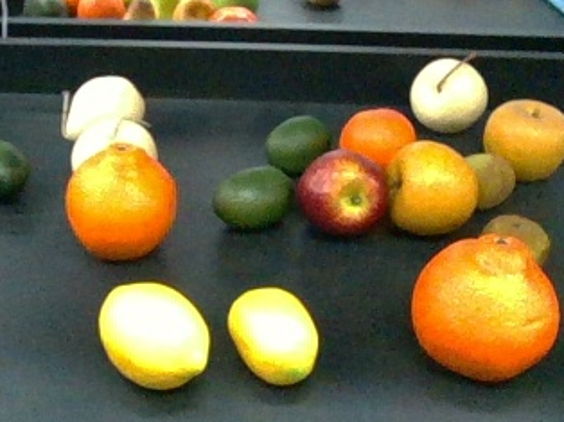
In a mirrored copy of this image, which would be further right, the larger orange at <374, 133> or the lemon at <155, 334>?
The lemon.
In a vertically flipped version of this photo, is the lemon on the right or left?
Left.
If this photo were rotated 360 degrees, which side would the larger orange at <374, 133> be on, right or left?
Right.
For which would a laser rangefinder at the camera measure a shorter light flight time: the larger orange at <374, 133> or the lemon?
The lemon.
